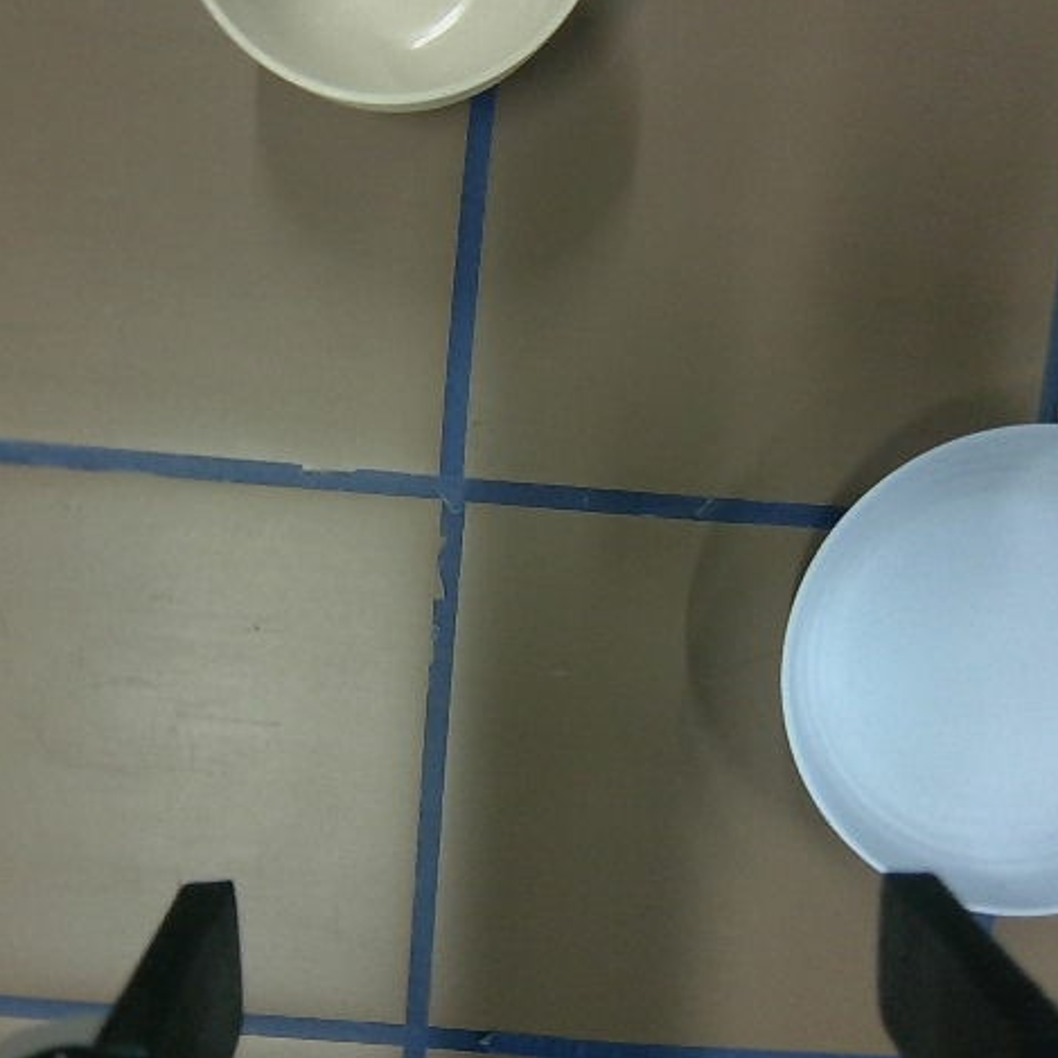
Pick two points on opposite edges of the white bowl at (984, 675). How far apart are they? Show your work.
True size ~ 19.4 cm
Edge pixels: (984, 434), (984, 910)
Size in the image = 910 - 434 = 476 px
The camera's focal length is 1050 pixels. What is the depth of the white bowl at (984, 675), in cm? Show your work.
Distance from the camera = focal length * true size / size in the image = 1050 * 19.4 / 476 = 42.8 cm
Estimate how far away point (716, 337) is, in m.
0.428
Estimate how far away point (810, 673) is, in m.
0.431
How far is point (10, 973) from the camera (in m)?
0.456
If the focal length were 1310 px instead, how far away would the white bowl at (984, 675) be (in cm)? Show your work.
Distance from the camera = focal length * true size / size in the image = 1310 * 19.4 / 476 = 53.4 cm
